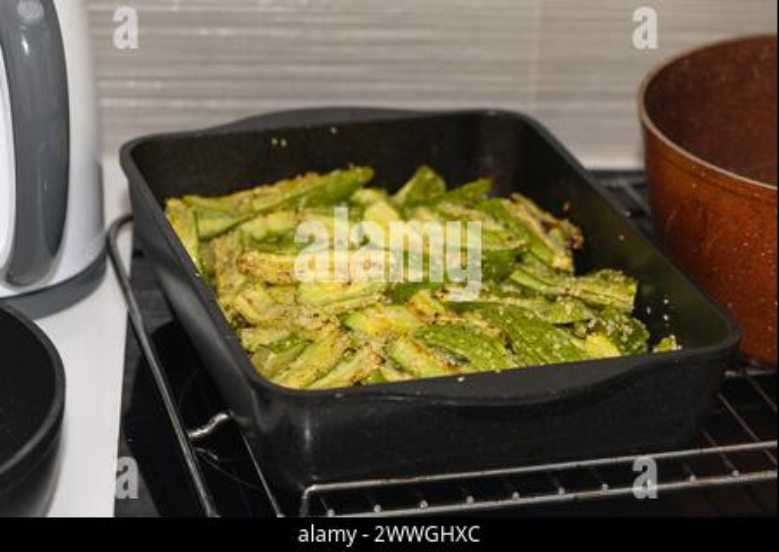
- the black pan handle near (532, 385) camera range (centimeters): 101
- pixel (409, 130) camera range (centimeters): 129
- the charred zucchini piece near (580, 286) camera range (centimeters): 118
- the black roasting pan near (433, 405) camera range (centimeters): 100
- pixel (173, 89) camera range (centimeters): 136
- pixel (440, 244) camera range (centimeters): 120
